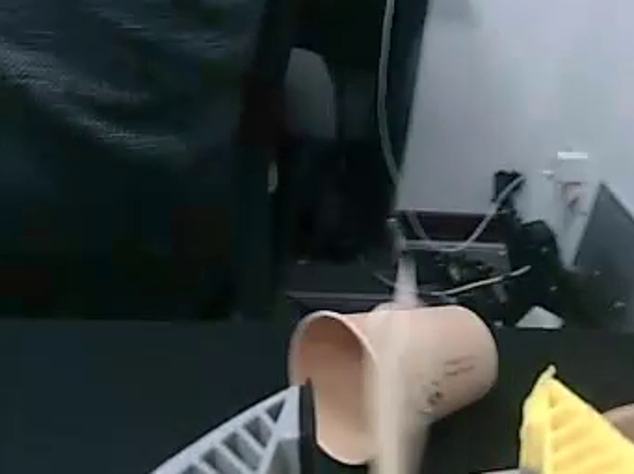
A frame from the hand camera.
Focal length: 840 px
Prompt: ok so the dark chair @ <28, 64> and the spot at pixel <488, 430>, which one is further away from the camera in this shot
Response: The dark chair @ <28, 64>

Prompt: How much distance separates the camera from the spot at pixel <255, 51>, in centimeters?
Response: Approximately 74.6 cm

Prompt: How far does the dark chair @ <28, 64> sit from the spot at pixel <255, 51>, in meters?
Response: Approximately 0.187 m

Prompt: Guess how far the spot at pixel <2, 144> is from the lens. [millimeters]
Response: Approximately 711 mm

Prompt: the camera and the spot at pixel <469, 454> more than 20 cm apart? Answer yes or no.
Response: Yes

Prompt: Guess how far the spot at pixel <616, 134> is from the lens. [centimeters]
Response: Approximately 131.0 cm

